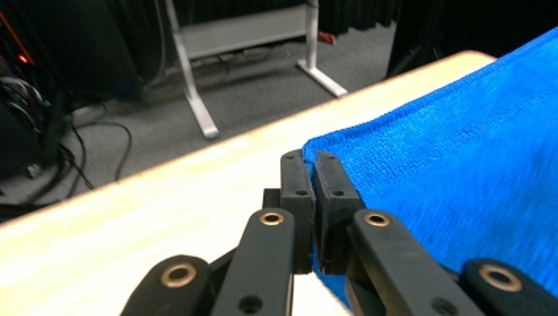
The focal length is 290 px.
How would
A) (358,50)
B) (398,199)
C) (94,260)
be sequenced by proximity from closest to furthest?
(398,199)
(94,260)
(358,50)

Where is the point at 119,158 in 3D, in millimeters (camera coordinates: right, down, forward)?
(-714, 1, 1268)

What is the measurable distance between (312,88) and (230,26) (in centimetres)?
54.9

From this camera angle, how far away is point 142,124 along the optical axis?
4.729ft

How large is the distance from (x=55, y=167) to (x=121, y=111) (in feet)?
1.464

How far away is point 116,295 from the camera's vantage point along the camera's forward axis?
0.234 meters

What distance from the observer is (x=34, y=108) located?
124.6cm

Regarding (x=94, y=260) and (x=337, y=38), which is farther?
(x=337, y=38)

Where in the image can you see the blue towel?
[459,171]

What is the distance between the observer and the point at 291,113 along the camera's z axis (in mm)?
1481

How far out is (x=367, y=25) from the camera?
2.200 m

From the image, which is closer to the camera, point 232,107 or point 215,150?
point 215,150

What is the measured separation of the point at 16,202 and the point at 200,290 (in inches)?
56.29

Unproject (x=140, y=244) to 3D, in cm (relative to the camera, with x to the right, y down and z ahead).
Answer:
(-13.1, 8.1, 26.7)

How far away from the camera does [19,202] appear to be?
3.542 feet

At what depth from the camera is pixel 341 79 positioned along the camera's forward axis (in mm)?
1712

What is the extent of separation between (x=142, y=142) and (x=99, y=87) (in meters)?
0.370

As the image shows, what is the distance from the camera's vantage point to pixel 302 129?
381mm
